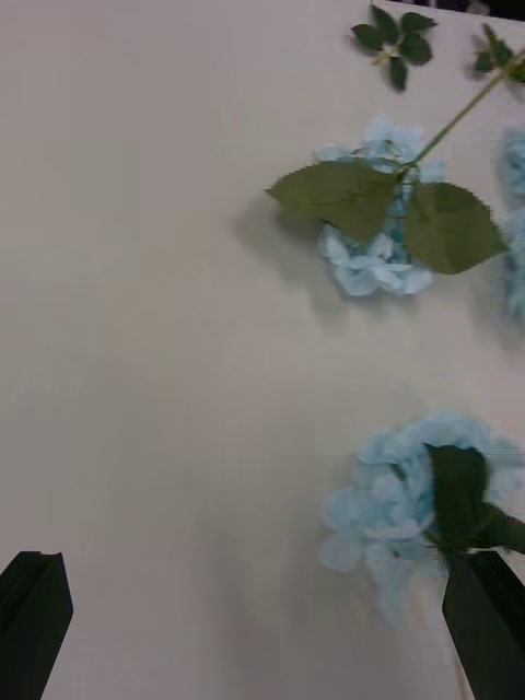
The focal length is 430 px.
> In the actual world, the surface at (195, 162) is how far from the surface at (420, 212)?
It comes to 8.1 inches.
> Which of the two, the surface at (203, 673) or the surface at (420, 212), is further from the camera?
The surface at (420, 212) sits farther back.
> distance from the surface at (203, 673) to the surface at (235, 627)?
1.3 inches
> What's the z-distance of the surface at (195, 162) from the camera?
Around 14.8 inches.
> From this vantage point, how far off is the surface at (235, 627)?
Close to 11.5 inches.
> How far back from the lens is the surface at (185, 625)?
Somewhere near 11.1 inches.
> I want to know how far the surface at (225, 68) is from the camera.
16.3 inches.
